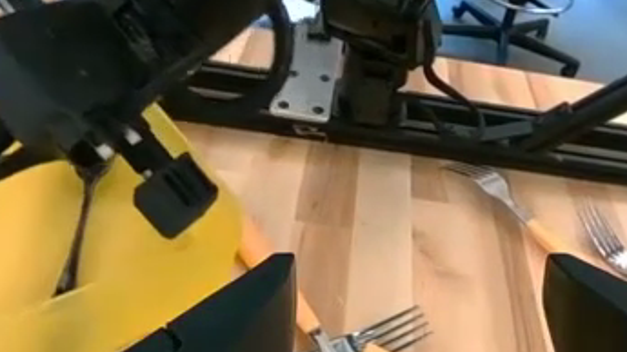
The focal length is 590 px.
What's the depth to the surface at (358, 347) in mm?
348 millimeters
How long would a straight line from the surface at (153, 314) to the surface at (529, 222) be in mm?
283 millimeters
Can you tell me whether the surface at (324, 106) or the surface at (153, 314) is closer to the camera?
The surface at (153, 314)
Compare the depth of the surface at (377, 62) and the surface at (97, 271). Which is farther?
The surface at (377, 62)
